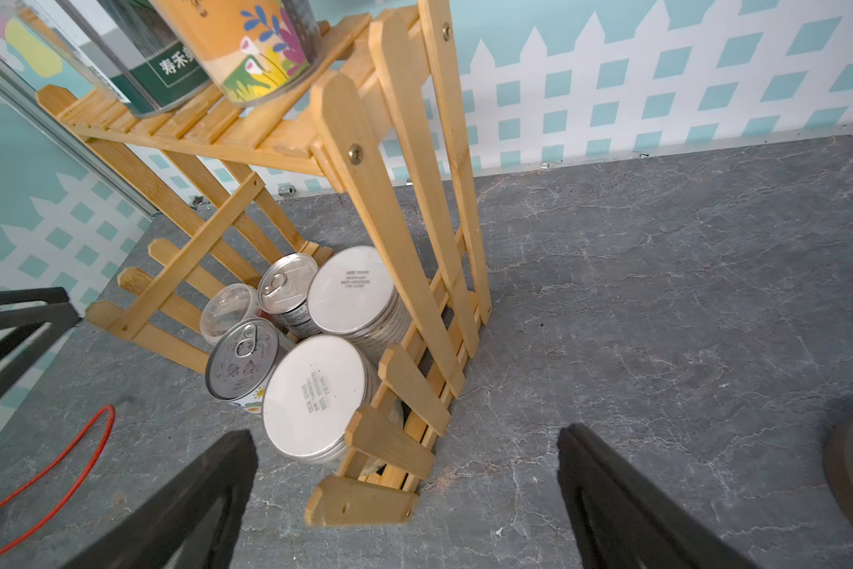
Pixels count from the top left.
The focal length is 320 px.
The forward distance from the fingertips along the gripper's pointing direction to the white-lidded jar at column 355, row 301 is 17.9 cm.
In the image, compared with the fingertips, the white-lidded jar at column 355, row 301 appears higher.
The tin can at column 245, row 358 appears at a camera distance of 30.2 cm.
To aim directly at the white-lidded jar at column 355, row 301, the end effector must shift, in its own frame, down.
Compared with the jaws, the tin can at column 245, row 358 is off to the left.
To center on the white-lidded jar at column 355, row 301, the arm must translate left.
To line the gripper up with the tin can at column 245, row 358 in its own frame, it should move 15.0 cm to the left and 11.5 cm down.
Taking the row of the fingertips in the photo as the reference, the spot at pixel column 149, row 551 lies below it.
